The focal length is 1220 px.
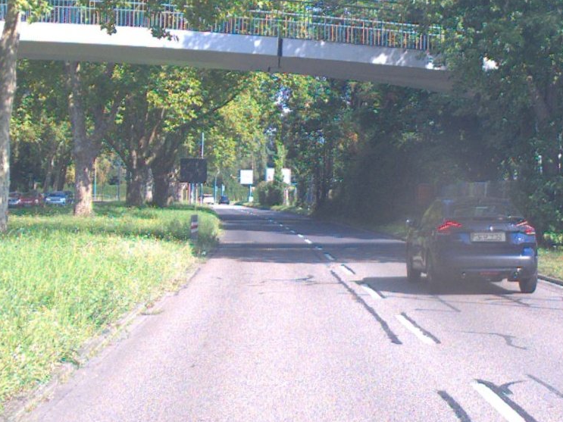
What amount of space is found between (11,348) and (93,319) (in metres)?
2.96

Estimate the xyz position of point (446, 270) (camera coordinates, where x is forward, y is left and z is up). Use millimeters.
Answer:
(19128, -2593, -887)

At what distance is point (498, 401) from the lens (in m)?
9.35

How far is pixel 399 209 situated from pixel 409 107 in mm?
5253

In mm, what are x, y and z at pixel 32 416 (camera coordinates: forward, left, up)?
(8557, 1724, -1357)

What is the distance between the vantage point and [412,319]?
15607 mm

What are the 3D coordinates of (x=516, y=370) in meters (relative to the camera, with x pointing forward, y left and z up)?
(11.18, -2.16, -1.39)

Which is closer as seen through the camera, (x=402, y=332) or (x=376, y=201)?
(x=402, y=332)

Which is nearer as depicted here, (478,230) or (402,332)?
(402,332)

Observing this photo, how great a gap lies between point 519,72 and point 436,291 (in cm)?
923

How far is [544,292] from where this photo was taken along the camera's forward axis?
19580mm

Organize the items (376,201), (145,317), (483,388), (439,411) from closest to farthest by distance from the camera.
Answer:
(439,411)
(483,388)
(145,317)
(376,201)

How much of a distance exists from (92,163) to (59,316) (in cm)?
3632

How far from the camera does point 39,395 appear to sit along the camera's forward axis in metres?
9.24

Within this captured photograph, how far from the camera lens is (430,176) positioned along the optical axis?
55703mm

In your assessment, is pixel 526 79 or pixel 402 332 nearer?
pixel 402 332

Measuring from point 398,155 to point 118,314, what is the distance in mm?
41747

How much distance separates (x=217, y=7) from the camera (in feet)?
93.8

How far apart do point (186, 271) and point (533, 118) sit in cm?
1063

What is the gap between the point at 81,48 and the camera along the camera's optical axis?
34.2 meters

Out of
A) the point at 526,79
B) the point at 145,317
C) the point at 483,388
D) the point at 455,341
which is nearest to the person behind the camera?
the point at 483,388

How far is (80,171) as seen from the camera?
4796 cm

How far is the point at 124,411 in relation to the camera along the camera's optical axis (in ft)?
29.7
